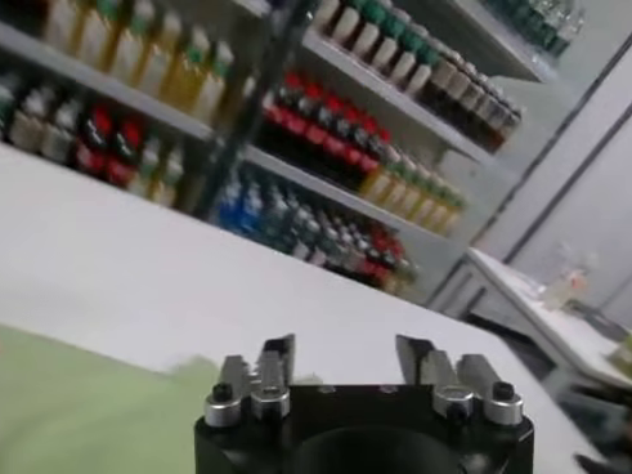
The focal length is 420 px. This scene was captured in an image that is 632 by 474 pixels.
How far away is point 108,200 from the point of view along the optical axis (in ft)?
1.572

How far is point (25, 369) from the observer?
284 mm

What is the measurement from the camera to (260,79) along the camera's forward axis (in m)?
1.077

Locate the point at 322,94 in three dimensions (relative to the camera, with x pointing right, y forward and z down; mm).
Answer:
(20, 1294, -435)

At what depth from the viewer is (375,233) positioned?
1.656 m

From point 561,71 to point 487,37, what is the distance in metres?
0.306

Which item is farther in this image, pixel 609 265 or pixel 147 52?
pixel 609 265

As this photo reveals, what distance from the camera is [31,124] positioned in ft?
3.494

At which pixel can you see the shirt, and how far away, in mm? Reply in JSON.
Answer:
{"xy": [53, 414], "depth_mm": 272}

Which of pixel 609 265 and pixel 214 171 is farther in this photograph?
pixel 609 265

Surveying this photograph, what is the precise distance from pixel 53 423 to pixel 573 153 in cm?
278.8

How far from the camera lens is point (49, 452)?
25.3cm

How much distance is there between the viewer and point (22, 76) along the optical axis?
3.822ft

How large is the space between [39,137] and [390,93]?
0.980 meters

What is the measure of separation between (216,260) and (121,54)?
2.715 ft

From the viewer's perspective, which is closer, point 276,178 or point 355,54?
point 355,54

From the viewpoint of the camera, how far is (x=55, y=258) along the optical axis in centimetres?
37.3

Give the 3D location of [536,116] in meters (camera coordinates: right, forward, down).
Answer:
(0.828, 1.561, -0.452)
